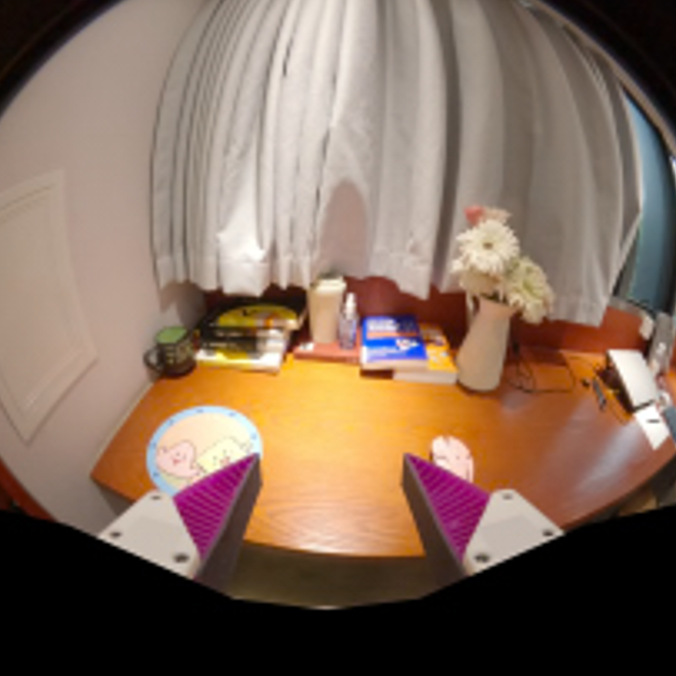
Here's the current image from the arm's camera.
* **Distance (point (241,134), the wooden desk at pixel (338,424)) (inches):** 23
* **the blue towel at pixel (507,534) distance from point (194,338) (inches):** no blue towel in this image
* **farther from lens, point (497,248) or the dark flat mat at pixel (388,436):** dark flat mat not visible
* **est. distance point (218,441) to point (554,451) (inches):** 26
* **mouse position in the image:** (454,457)
